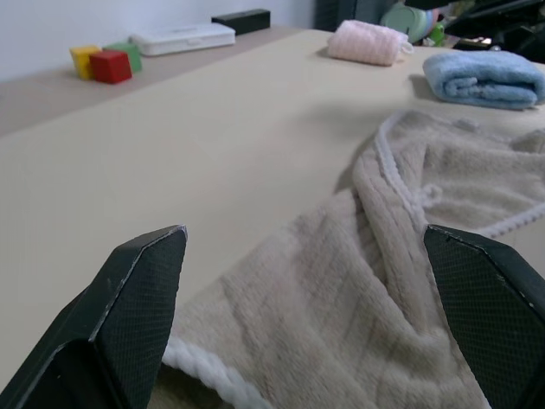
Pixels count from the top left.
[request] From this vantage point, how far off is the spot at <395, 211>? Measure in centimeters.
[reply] The distance between the lens and the spot at <395, 211> is 23.1 cm.
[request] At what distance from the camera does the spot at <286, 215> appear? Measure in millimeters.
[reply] The depth of the spot at <286, 215> is 257 mm.
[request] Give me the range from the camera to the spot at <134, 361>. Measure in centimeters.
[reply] The spot at <134, 361> is at a depth of 6.6 cm.
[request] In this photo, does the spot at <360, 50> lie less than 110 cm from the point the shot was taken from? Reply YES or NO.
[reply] YES
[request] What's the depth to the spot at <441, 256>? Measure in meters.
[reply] From where the picture was taken, the spot at <441, 256> is about 0.092 m away.
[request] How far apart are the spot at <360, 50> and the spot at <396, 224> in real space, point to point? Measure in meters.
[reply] The vector from the spot at <360, 50> to the spot at <396, 224> has a length of 0.498 m.
